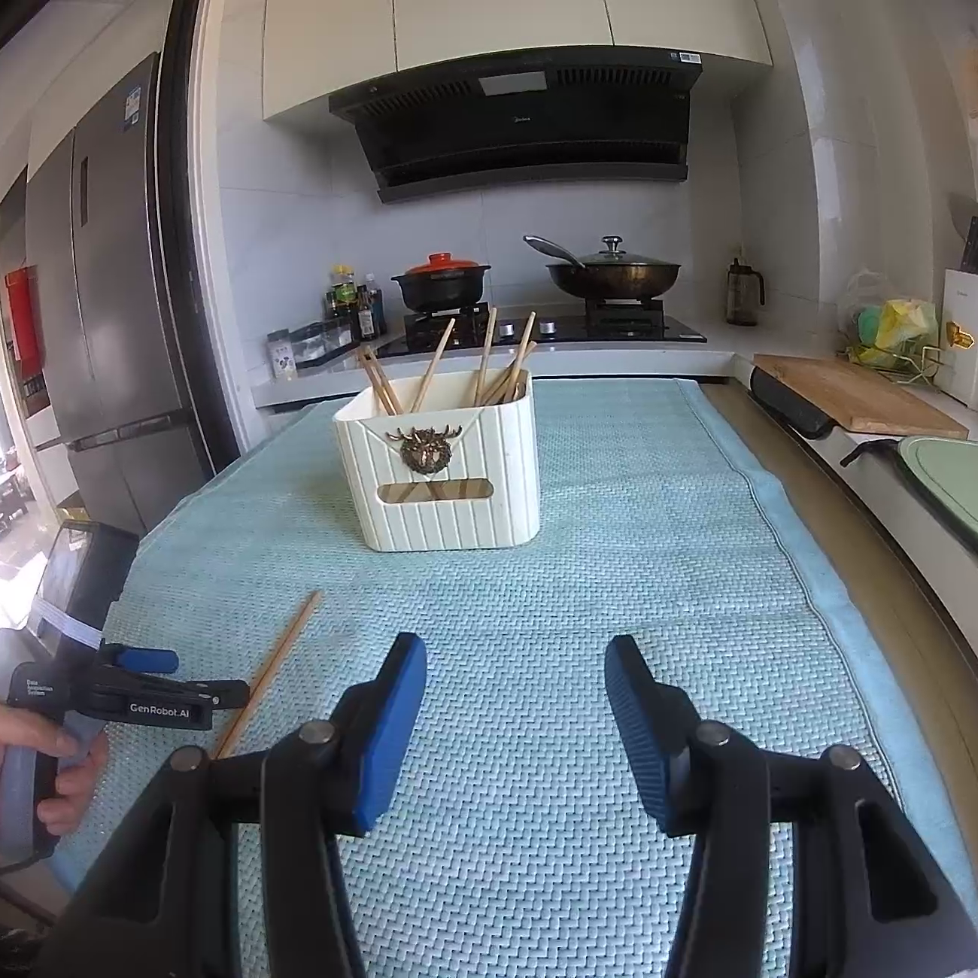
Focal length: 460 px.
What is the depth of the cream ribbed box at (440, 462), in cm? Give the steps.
Real span ≈ 15.9 cm
Edges: (344, 469), (537, 455)
Span in the image = sqrt((537 - 344)^2 + (469 - 455)^2) = 194 px
Distance from the camera = focal length * real span / span in the image = 460 * 15.9 / 194 = 37.7 cm
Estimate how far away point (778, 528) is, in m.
0.379
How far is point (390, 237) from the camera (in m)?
1.224
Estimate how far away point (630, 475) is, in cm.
49.7
